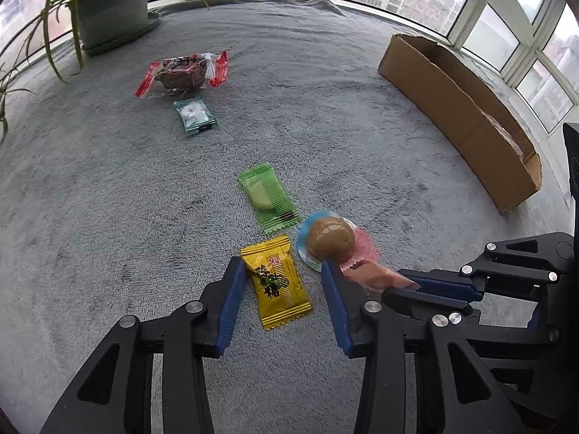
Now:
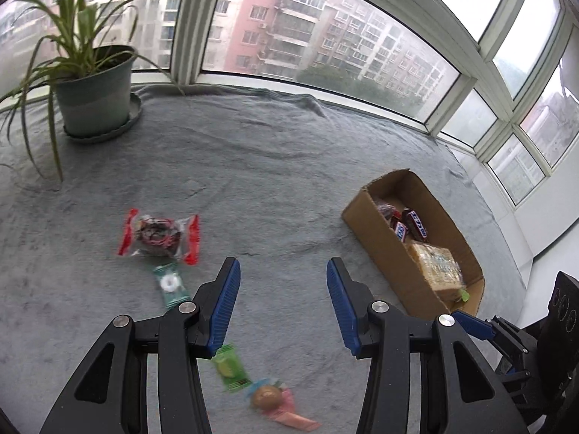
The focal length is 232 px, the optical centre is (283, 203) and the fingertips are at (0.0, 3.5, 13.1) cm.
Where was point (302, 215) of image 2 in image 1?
[337, 66]
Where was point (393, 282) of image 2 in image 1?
[446, 132]
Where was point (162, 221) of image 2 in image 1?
[187, 56]
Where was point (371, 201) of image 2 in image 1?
[406, 43]
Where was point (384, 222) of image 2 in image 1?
[427, 61]
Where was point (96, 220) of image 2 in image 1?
[115, 89]
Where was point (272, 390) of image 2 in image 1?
[341, 224]
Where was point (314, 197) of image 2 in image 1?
[347, 56]
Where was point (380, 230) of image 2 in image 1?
[424, 69]
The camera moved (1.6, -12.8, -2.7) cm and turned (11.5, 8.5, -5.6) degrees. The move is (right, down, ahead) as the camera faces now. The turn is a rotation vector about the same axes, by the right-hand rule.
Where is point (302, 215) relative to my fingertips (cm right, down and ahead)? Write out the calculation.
Match in image 1: (337, 66)
Lens distortion: too large to triangulate
Depth ≈ 30.9 cm
Right of the camera = (x - centre x) · depth / focal length = (302 - 283) · 30.9 / 232 = 2.5 cm
Down from the camera = (y - centre y) · depth / focal length = (215 - 203) · 30.9 / 232 = 1.6 cm
Offset = (right, down, depth) - fingertips = (2.5, 1.6, 30.9) - (0.0, 3.5, 13.1) = (2.5, -1.9, 17.8) cm
If I closed now, would that point be between the fingertips? no
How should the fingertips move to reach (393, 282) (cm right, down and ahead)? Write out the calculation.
Match in image 1: (446, 132)
Lens distortion: too large to triangulate
Depth ≈ 27.5 cm
Right of the camera ≈ 14.8 cm
Down from the camera ≈ 10.6 cm
Offset = (right, down, depth) - fingertips = (14.8, 10.6, 27.5) - (0.0, 3.5, 13.1) = (14.8, 7.1, 14.4) cm
If I closed now, would that point be between the fingertips? no
